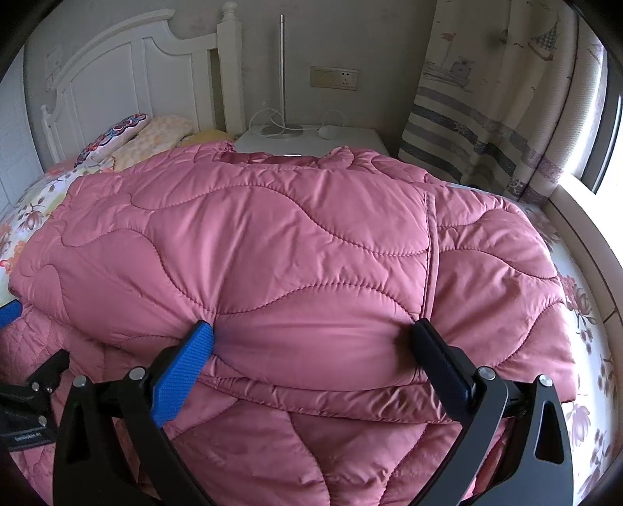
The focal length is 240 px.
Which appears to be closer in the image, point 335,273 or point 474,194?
point 335,273

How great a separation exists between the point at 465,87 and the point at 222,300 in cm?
70.5

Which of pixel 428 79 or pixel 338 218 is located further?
pixel 428 79

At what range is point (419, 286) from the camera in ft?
0.360

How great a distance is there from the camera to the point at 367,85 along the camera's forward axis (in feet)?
2.338

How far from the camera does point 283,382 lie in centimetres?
9.7

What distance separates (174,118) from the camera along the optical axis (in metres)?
0.753

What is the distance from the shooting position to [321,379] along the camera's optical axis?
96mm

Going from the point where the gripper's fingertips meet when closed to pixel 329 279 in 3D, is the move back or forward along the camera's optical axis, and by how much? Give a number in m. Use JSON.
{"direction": "back", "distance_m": 0.022}

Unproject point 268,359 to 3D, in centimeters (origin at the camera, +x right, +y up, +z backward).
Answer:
(-1.9, -4.5, -9.9)

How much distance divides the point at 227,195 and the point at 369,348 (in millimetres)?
115

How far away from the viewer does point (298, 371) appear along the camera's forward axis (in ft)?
0.317

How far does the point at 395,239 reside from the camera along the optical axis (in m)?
0.120

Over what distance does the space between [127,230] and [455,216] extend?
0.723 feet

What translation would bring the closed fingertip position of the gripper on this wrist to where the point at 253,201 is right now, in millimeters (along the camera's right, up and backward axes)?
(-34, 69, -3)

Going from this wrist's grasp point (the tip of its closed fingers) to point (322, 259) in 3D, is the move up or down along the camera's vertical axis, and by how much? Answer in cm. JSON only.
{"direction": "up", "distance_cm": 3.6}

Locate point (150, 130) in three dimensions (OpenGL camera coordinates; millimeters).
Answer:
(-612, 482, -665)

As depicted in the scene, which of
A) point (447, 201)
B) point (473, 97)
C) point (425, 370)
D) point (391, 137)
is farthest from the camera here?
point (391, 137)

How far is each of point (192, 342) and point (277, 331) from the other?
0.038 m

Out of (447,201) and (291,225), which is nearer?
(291,225)

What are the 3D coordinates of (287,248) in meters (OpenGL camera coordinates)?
(-0.011, 0.005, -0.114)

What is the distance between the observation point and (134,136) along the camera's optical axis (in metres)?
0.636

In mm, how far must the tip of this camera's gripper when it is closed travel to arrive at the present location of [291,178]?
88

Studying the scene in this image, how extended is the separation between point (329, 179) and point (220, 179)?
73 millimetres

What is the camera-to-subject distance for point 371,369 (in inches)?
3.82

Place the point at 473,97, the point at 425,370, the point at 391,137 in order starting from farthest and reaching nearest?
the point at 391,137 > the point at 473,97 > the point at 425,370

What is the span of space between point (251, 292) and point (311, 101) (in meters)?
0.906
